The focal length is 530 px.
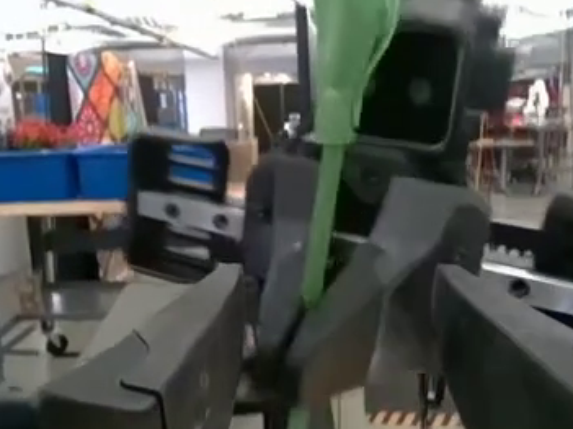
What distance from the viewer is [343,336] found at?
10.8 centimetres

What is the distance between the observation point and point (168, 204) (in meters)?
0.196

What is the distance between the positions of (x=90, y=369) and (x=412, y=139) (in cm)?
13.0

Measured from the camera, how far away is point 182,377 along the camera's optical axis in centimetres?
6.5

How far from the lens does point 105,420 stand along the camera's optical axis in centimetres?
4.5

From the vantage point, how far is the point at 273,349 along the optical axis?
0.107 meters

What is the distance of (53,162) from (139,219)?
6.604 feet

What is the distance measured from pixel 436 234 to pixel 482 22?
88mm

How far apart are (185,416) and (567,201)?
0.145m

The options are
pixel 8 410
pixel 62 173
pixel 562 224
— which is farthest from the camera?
pixel 62 173

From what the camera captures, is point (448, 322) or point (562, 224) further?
point (562, 224)

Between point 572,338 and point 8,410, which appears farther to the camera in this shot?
point 572,338

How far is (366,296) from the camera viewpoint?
0.110 m

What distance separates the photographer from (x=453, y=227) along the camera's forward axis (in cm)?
13.3

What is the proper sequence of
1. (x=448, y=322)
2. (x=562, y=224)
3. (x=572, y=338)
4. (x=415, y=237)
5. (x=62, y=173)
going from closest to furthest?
(x=572, y=338)
(x=448, y=322)
(x=415, y=237)
(x=562, y=224)
(x=62, y=173)

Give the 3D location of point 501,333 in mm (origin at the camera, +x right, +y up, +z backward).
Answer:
(31, -17, -77)

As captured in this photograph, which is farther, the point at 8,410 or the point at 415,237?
the point at 415,237

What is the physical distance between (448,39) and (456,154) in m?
0.036

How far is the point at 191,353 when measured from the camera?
69mm

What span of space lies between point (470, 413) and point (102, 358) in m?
0.059

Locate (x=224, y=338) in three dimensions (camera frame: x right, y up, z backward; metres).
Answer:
(-0.010, -0.020, -0.085)

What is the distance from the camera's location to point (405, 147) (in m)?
0.166

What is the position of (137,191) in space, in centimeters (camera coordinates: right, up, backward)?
(-5.5, 0.9, -19.7)
